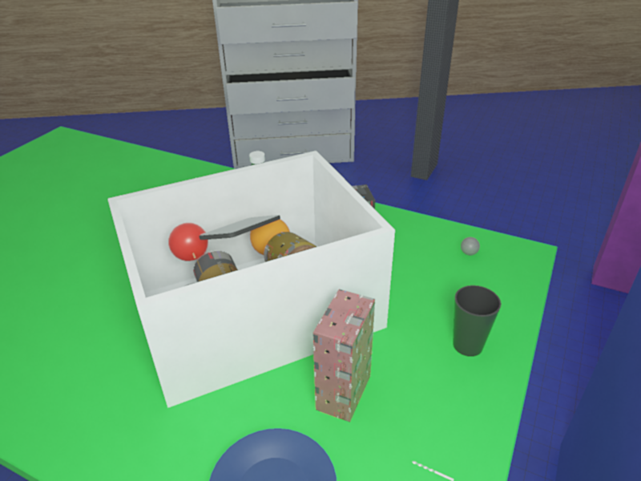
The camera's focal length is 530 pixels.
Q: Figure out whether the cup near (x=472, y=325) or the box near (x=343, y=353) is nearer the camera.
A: box
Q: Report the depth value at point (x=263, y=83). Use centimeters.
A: 243.0
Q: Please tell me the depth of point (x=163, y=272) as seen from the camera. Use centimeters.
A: 105.2
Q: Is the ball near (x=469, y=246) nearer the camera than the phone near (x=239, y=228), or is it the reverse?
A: phone
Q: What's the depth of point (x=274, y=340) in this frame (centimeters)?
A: 86.7
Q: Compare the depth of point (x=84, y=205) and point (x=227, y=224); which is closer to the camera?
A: point (x=227, y=224)
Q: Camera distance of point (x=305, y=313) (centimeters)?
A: 86.5
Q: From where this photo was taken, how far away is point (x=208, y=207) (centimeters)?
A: 101.4
